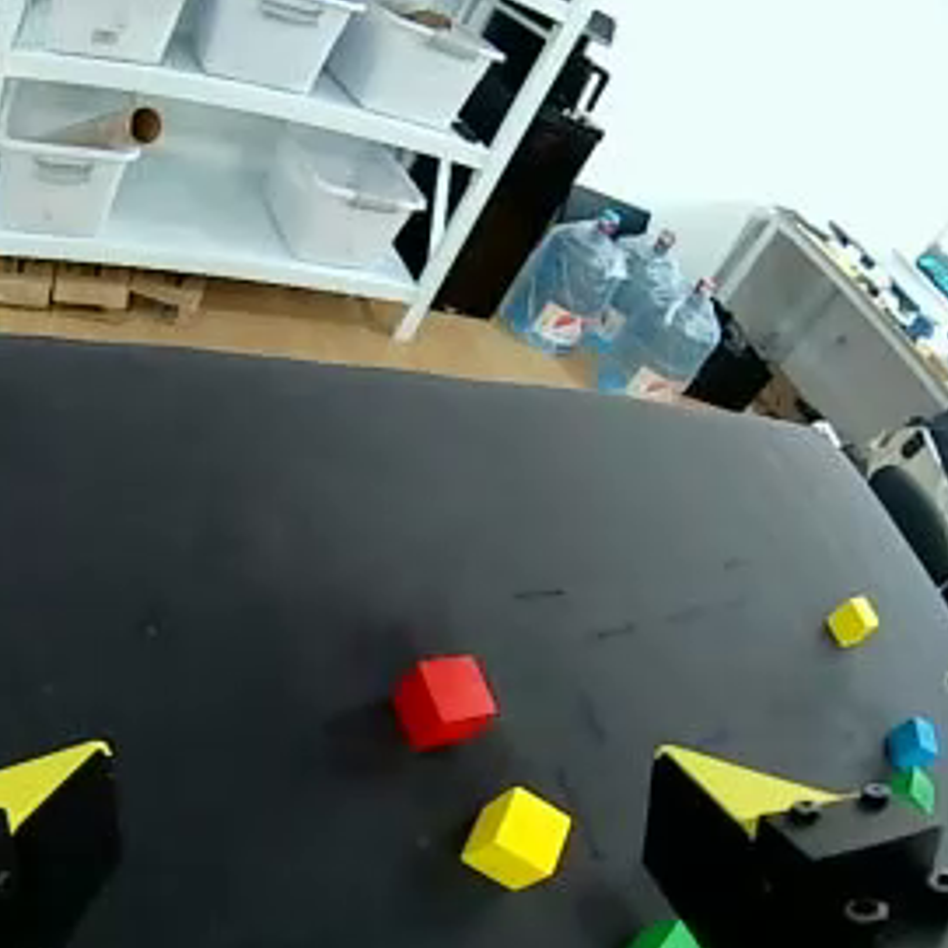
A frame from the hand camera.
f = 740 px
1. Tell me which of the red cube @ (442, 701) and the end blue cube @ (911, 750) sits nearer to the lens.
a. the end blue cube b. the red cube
b.
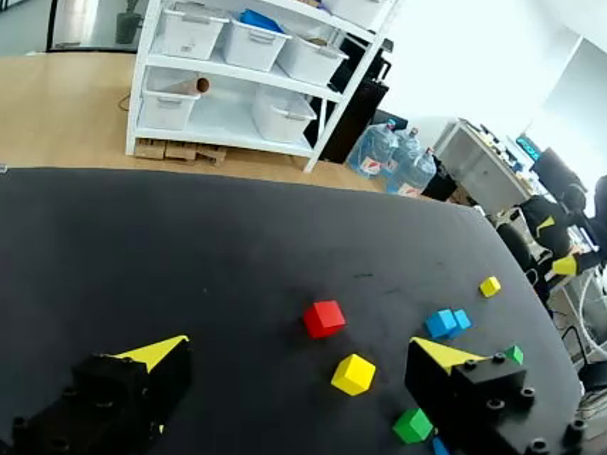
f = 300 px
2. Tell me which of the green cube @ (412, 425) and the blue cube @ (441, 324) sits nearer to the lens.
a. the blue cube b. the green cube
b.
